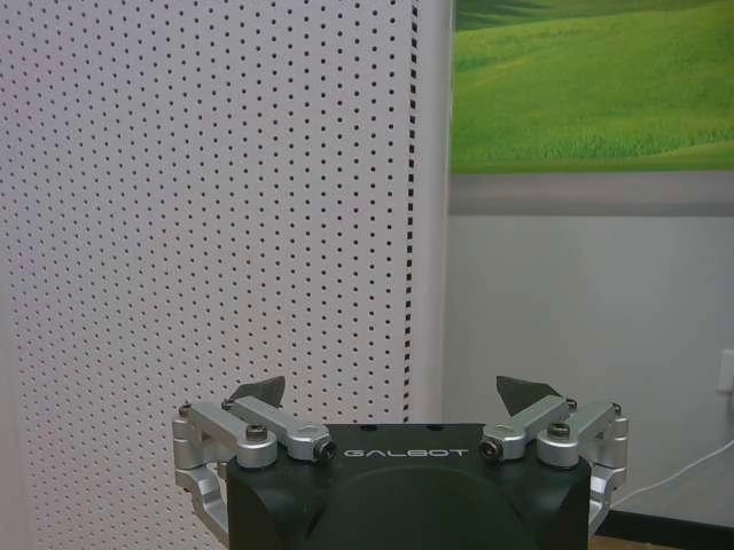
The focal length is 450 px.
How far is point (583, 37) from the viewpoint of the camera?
33.19 inches

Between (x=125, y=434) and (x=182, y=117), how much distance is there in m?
0.387

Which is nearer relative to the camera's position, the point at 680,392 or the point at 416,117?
the point at 416,117

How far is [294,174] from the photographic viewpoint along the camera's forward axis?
17.94 inches

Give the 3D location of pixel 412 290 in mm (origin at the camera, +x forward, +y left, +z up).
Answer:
(457, -45, -9)

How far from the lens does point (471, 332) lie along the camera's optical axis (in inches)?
38.69

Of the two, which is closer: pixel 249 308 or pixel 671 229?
pixel 249 308

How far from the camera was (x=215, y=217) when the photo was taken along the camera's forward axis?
0.483 metres

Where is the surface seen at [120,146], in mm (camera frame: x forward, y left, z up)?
(496, 273, 150)

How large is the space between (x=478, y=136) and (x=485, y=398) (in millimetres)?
561

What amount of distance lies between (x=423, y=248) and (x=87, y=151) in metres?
0.393

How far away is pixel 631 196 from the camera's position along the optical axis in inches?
34.10

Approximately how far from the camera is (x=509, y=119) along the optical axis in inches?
35.29

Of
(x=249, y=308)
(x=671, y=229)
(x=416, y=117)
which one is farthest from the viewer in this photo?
(x=671, y=229)

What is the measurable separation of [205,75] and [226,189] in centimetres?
11.8

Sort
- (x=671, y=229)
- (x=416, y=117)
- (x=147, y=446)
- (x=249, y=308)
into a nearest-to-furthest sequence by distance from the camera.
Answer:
(x=416, y=117)
(x=249, y=308)
(x=147, y=446)
(x=671, y=229)

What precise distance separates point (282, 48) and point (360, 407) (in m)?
0.372

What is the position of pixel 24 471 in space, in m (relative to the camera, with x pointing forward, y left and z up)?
(0.604, 0.462, -0.256)

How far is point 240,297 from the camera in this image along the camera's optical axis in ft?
1.607

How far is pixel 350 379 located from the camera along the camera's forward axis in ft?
1.561

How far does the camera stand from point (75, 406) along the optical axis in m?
0.567

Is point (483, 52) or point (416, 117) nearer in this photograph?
point (416, 117)

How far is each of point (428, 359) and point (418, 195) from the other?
172 mm
